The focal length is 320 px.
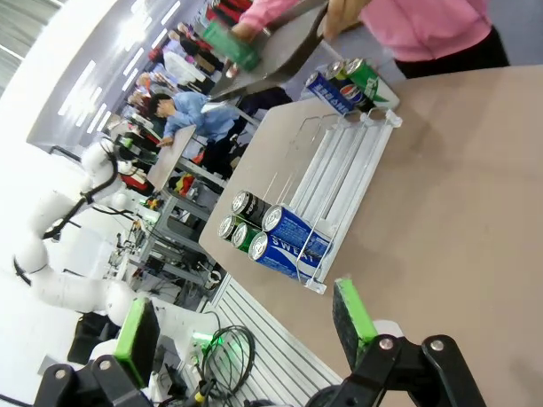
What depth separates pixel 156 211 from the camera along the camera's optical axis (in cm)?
277.9

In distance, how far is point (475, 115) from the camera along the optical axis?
460 mm

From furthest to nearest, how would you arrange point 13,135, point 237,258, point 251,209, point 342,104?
point 13,135, point 237,258, point 342,104, point 251,209

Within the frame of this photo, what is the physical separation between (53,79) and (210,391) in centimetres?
417.9

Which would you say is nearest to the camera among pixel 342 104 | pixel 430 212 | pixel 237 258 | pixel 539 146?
pixel 539 146

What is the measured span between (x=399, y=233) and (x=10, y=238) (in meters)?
4.116

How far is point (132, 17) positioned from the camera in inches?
167.15

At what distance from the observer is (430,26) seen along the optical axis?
0.555 m

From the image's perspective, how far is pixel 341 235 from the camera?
59.3cm

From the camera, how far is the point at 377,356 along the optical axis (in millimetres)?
90

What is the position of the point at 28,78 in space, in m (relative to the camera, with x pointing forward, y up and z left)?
(3.082, 1.625, 3.111)

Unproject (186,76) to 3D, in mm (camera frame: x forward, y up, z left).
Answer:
(4333, 1846, 1225)

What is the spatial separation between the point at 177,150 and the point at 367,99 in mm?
2148

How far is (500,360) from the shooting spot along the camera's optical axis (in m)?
0.276

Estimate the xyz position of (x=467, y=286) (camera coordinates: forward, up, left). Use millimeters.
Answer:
(361, -109, -258)

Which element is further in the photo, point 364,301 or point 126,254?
point 126,254

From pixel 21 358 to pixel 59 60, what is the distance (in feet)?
12.271

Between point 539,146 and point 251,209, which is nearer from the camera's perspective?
point 539,146

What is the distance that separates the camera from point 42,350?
2.816 metres

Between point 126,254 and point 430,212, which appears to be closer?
point 430,212

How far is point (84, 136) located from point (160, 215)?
3334 millimetres

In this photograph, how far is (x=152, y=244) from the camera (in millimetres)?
2593

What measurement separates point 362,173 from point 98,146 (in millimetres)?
797
